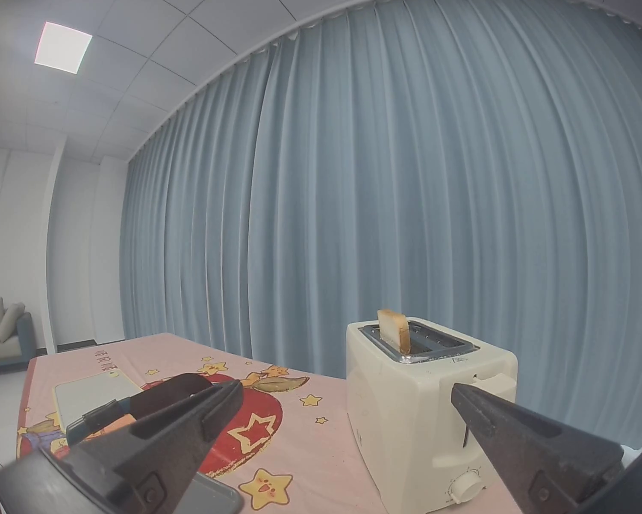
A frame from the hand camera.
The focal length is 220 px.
Find the distance between the spot at (192,143) and the camera. In cm, please.
=> 175.4
quick q: the spot at (498,331) under 47 centimeters from the cam?
=> no
Which is at less depth: the spot at (473,304) or the spot at (162,380)?
=> spot at (162,380)
For this image, determine the depth of the spot at (421,210). In cm, please.
=> 86.6
Is the distance from the camera to the spot at (279,379) greater than the distance to the spot at (160,239)?
=> no
Taking depth into account, what's the distance between the spot at (421,210) and the spot at (279,379), in cm?
=> 81.2
